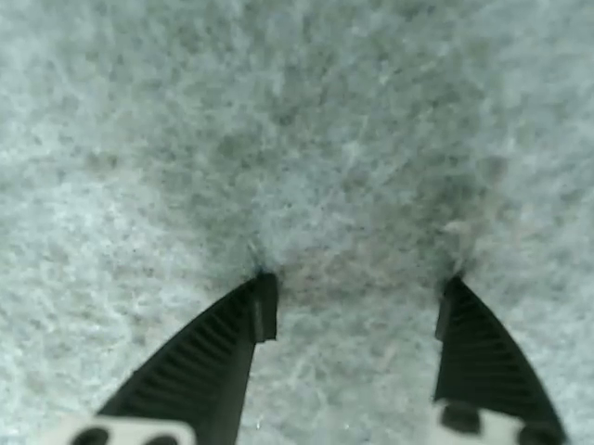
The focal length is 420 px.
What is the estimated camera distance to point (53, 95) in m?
0.10

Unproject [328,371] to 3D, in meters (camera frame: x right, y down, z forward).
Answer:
(0.011, 0.052, 0.147)

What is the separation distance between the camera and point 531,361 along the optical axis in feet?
0.47

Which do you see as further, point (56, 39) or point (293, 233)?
point (293, 233)

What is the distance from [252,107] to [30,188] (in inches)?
2.53

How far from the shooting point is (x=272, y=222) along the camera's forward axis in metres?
0.12

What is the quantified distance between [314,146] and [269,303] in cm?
4.4

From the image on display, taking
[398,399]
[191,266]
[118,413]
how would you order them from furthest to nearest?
[398,399] → [191,266] → [118,413]

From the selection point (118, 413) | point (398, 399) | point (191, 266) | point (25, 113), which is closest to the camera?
point (118, 413)

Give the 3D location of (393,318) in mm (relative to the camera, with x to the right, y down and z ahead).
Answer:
(31, 30, 134)

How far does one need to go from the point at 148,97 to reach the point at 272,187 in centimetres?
3.7

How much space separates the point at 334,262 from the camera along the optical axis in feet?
0.41

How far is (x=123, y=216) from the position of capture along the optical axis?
11.7 centimetres

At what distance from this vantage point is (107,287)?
130 mm

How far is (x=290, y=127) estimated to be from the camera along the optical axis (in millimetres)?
103

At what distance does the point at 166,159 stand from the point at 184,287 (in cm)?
4.4

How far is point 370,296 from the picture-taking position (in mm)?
130

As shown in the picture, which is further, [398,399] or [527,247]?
[398,399]

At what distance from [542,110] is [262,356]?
0.11 m

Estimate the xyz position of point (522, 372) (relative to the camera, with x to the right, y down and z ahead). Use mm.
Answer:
(46, 30, 85)

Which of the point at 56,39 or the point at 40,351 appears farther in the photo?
the point at 40,351

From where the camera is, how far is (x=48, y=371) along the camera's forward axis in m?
0.15

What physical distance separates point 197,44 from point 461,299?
91 mm
